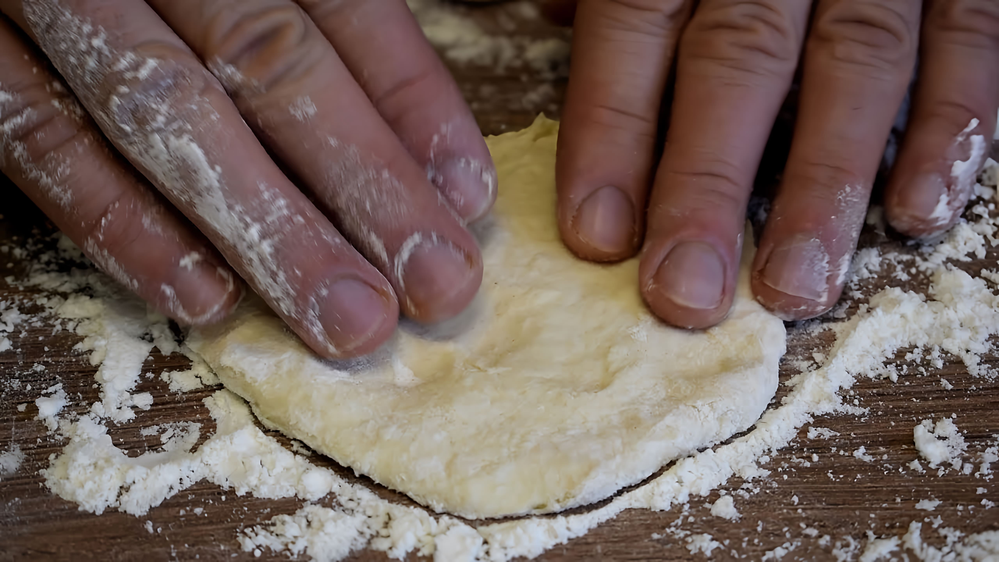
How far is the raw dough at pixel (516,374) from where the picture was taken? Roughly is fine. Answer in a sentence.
I'd say 191 mm.

